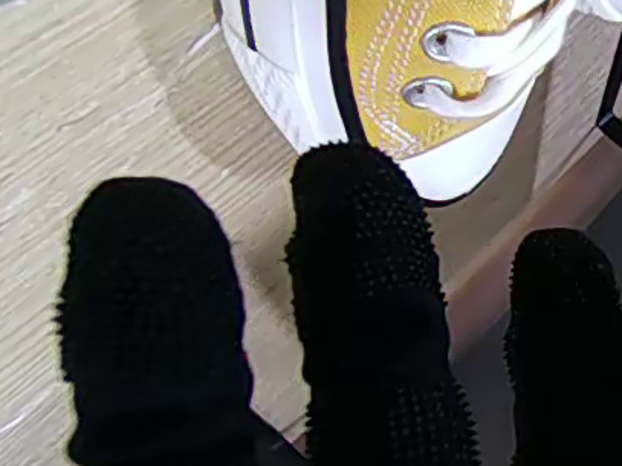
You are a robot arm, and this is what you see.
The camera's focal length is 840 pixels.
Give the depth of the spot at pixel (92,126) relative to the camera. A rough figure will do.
The camera is 0.20 m from the spot at pixel (92,126).
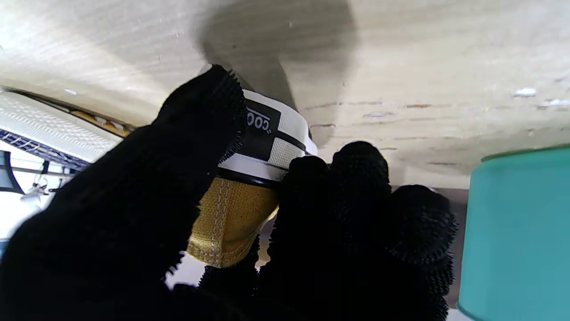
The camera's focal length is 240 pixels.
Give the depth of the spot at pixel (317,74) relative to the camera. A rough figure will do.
The camera is 0.12 m from the spot at pixel (317,74).
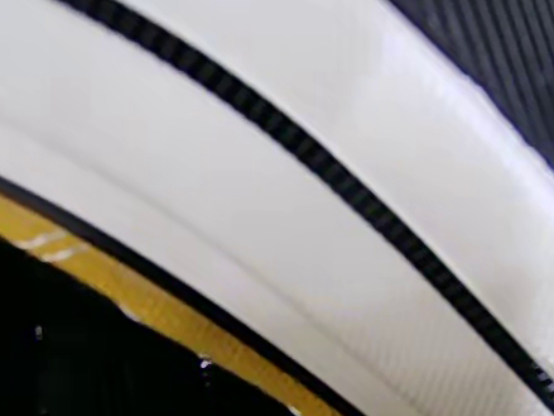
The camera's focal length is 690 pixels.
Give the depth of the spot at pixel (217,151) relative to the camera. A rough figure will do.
The camera is 0.06 m from the spot at pixel (217,151).
